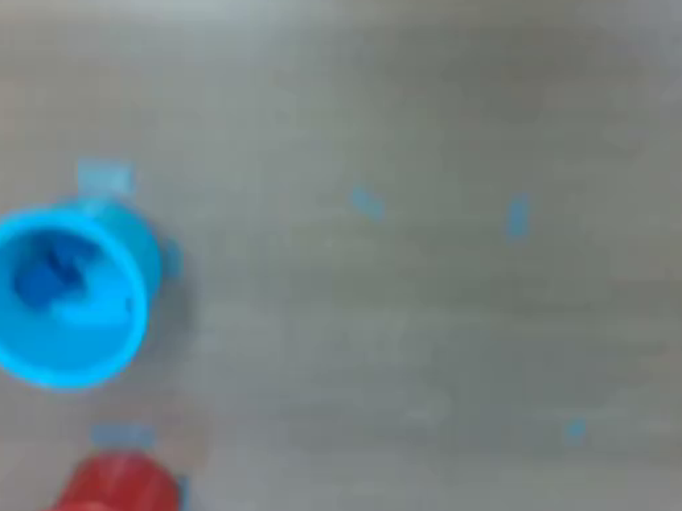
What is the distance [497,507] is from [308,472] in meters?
0.14

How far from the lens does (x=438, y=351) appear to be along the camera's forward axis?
53.1cm

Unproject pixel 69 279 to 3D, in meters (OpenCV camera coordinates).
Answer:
(-0.167, 0.015, 0.496)

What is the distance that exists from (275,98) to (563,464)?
12.36 inches

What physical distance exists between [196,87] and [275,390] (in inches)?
8.08

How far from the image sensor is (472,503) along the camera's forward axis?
0.57 metres

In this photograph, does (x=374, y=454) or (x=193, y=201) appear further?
(x=374, y=454)

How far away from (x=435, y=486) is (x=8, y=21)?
403 millimetres

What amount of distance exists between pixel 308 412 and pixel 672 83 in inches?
12.00

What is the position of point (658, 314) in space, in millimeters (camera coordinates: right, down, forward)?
(202, 38, 519)

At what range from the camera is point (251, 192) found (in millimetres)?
496

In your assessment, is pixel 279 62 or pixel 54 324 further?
pixel 54 324

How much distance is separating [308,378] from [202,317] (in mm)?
81

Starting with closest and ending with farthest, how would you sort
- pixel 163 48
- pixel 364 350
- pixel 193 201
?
pixel 163 48 → pixel 193 201 → pixel 364 350

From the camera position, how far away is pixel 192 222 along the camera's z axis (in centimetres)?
50.3

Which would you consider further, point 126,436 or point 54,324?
point 126,436

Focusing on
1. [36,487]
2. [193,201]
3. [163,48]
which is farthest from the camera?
[36,487]

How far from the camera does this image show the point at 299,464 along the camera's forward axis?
561 millimetres

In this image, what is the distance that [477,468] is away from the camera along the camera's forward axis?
1.836 ft

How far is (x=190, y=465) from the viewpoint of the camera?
1.847 ft

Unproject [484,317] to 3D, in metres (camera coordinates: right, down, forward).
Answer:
(0.092, 0.040, 0.522)

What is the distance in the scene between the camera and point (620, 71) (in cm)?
46.8

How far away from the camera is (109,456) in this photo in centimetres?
56.1
